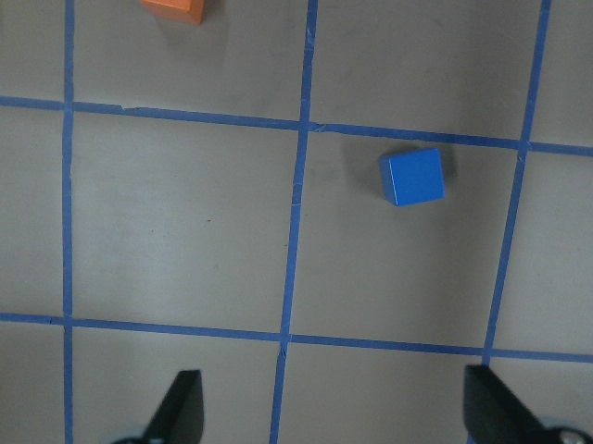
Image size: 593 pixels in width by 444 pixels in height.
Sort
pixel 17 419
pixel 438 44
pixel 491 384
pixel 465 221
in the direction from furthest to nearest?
pixel 17 419
pixel 465 221
pixel 438 44
pixel 491 384

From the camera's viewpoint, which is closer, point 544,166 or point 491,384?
point 491,384

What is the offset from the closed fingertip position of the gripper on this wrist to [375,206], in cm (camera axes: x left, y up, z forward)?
(-7.2, 7.4, 31.0)

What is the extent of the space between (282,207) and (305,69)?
14.6 cm

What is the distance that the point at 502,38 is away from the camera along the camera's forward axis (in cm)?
44.3

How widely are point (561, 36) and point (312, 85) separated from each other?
26.2cm

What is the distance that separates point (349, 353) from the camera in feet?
1.64

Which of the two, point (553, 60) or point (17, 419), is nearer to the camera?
point (553, 60)

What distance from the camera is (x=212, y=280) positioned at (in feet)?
1.58

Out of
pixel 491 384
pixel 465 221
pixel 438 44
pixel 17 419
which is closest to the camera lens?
pixel 491 384

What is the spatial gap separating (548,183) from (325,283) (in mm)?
266

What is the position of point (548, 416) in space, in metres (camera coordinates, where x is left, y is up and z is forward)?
(-0.301, -0.236, 0.517)

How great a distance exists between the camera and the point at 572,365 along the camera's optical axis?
19.93 inches

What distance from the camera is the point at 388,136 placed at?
457 millimetres

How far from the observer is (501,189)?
0.47 m

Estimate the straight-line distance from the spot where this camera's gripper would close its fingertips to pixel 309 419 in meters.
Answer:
0.39

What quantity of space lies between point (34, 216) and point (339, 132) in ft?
1.12

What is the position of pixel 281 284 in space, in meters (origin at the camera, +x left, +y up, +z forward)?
(0.019, -0.070, 0.483)

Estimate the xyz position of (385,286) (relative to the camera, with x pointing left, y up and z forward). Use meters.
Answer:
(-0.098, -0.072, 0.486)

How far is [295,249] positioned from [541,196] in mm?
276

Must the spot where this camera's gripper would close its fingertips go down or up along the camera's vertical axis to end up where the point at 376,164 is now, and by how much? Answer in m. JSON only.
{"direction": "up", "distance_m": 0.120}

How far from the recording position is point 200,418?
14.4 cm

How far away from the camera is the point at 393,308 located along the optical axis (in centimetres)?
49.0

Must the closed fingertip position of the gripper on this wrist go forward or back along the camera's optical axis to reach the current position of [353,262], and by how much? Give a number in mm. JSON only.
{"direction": "forward", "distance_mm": 320}

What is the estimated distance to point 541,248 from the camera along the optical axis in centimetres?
48.1

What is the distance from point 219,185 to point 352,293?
0.19 meters

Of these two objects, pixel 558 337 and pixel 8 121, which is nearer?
pixel 8 121
